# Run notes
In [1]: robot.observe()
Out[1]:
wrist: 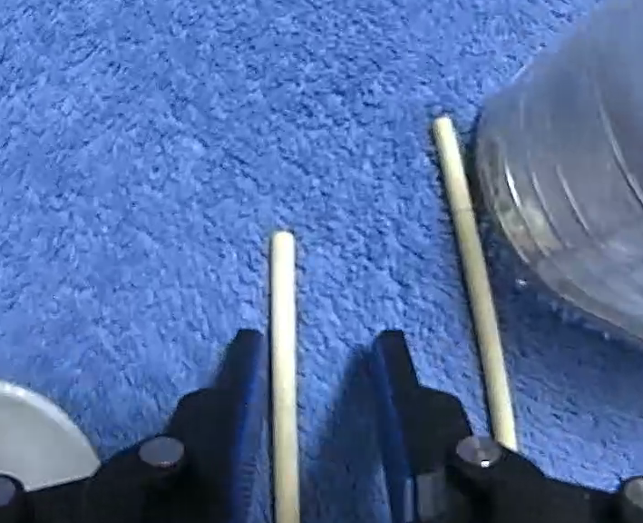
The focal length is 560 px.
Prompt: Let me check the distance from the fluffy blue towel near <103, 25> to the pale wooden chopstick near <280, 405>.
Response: 4.5 inches

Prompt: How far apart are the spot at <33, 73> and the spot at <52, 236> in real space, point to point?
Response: 1.8 inches

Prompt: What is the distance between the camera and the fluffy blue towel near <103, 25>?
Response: 5.5 inches

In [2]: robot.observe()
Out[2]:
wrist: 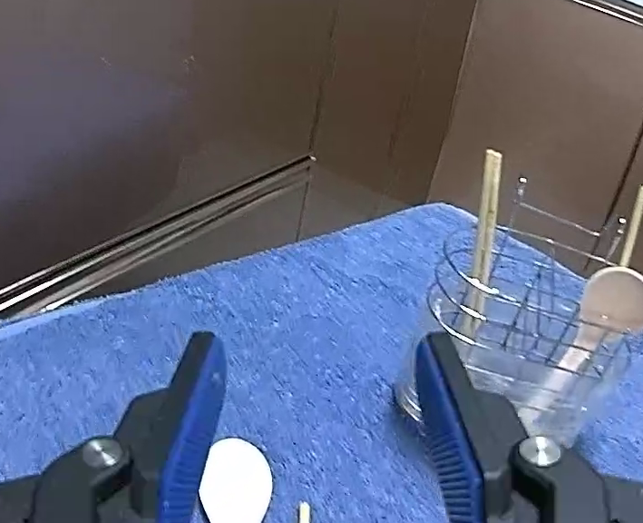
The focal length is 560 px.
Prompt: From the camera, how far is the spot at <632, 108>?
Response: 40.7 inches

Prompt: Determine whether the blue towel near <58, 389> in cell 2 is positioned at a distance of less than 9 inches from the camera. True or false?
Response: false

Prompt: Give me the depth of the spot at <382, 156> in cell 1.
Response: 6.2 inches

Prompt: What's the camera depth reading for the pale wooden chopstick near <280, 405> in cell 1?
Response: 5.2 inches

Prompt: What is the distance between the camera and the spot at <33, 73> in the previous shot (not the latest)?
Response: 5.1 inches

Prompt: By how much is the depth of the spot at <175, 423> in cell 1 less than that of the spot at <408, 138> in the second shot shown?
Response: 41.2 inches

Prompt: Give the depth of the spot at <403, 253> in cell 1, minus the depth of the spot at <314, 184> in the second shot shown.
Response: -28.4 inches

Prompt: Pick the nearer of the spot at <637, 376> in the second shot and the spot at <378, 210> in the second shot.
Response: the spot at <637, 376> in the second shot

